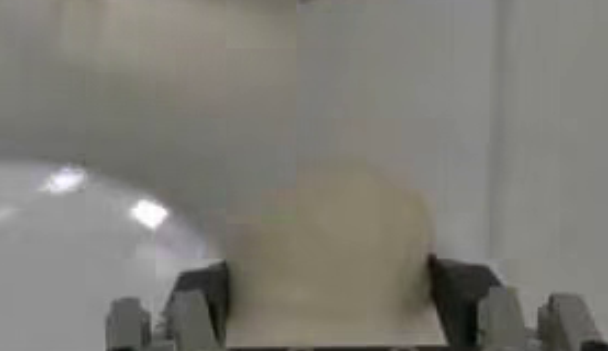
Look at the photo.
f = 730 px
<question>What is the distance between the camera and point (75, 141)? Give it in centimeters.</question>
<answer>I'd say 44.1 cm.</answer>
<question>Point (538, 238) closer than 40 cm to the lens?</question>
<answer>nope</answer>
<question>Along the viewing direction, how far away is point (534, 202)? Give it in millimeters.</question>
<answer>Approximately 559 mm.</answer>
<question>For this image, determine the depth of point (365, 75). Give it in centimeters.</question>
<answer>53.4 cm or so.</answer>
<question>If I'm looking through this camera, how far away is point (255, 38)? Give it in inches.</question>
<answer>Close to 11.2 in.</answer>
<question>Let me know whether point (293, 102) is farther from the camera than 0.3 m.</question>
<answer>yep</answer>
